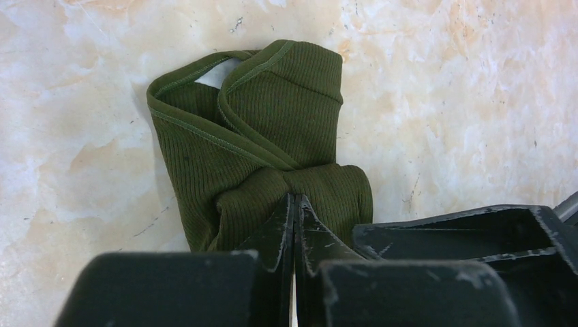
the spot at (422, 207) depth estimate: 0.233 m
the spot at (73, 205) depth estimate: 0.127 m
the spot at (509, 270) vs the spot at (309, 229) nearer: The spot at (309, 229)
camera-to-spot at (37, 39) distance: 0.119 m
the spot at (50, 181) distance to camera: 0.123 m
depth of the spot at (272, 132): 0.163 m
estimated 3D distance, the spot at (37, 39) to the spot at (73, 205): 0.070 m
